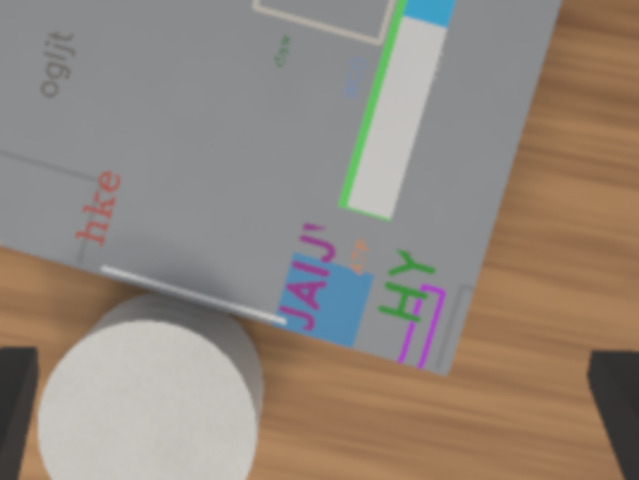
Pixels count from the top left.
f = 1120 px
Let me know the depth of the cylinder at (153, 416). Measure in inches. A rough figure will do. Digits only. 7
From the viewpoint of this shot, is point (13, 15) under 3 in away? Nope.
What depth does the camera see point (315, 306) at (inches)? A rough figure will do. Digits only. 7
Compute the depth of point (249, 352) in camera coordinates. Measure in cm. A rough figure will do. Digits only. 20
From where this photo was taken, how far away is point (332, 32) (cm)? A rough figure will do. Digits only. 18
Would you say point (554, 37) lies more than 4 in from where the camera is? Yep.
